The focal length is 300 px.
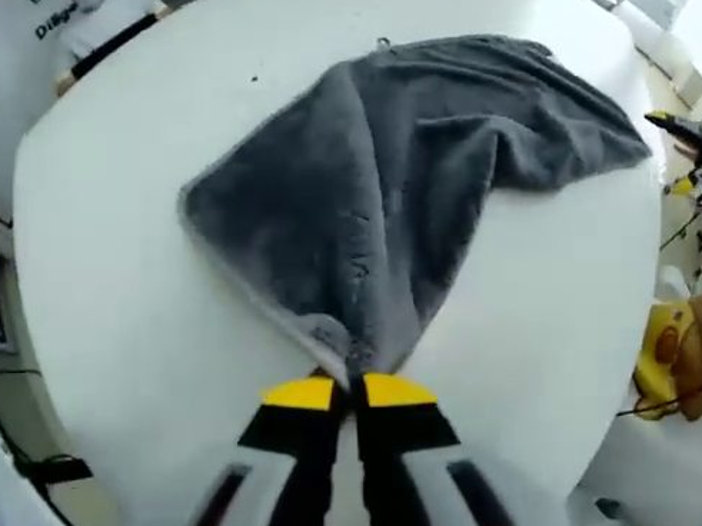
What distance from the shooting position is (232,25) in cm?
45.1

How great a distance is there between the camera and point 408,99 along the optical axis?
306mm

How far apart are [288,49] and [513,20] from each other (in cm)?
54.6

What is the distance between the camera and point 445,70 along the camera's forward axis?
1.068 feet

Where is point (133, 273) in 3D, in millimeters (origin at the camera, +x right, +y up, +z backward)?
(-224, -16, -253)

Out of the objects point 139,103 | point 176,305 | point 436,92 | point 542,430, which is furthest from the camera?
point 139,103

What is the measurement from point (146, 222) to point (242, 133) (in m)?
0.151

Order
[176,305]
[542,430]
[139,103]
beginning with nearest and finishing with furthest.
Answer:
[542,430]
[176,305]
[139,103]

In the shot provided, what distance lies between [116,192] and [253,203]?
0.221 meters

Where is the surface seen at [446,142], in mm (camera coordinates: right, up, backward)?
(98, 123, -281)

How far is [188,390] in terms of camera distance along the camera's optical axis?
0.215m

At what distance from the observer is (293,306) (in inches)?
8.71

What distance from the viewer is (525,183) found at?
27.6 centimetres

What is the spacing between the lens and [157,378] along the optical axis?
21.7 cm

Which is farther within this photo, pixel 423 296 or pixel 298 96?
pixel 298 96

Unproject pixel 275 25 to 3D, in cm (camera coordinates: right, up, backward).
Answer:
(-15.1, 45.0, -43.1)

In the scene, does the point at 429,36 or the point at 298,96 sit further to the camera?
the point at 429,36

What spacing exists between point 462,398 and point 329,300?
0.130 metres

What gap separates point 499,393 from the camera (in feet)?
0.682

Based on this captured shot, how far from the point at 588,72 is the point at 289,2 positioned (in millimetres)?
690

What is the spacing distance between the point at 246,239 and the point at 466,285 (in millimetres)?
190

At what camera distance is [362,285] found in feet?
0.696
